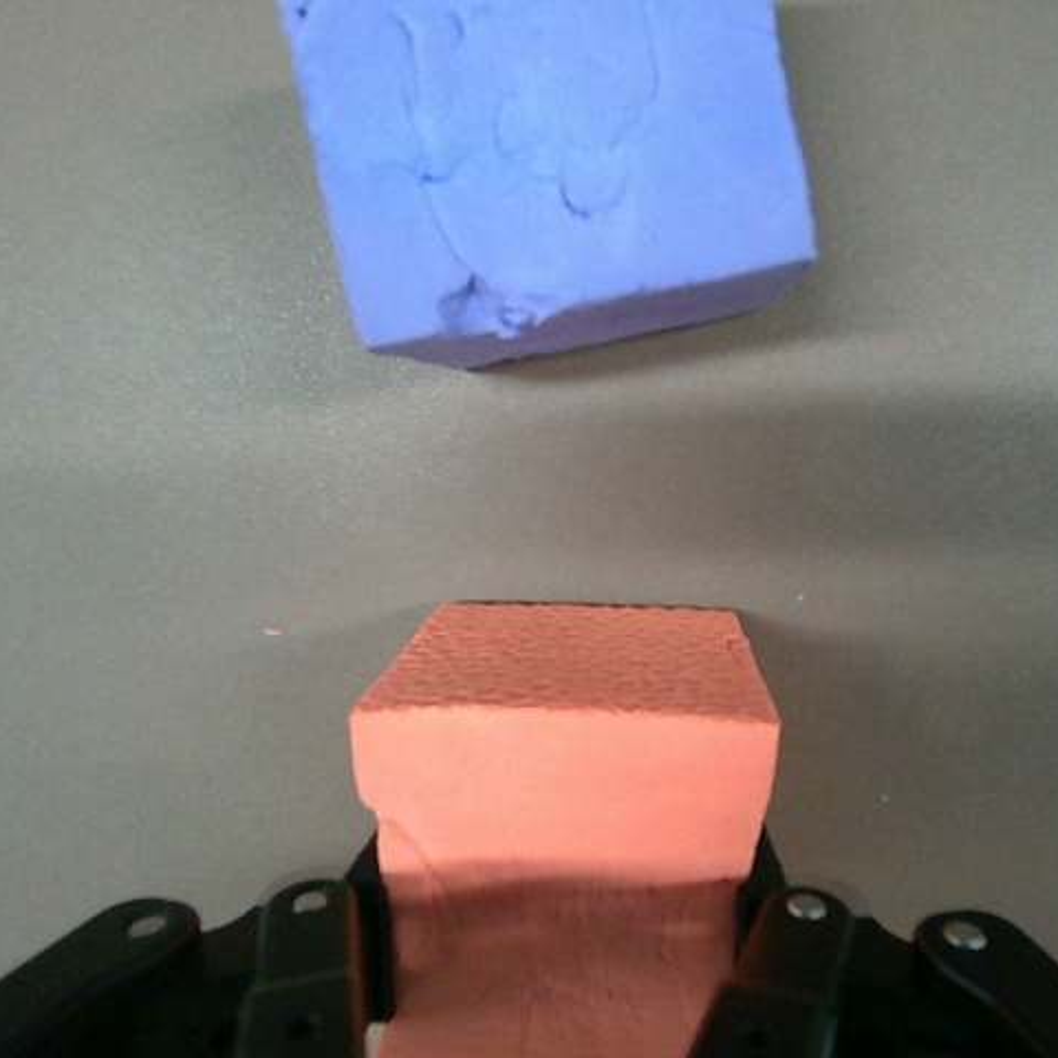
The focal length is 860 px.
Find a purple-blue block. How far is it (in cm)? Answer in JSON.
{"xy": [554, 175], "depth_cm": 10.8}
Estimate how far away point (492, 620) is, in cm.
16.6
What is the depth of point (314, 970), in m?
0.09
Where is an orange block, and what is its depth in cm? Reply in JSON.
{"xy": [565, 761], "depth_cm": 12.2}
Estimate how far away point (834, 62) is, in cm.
15.9
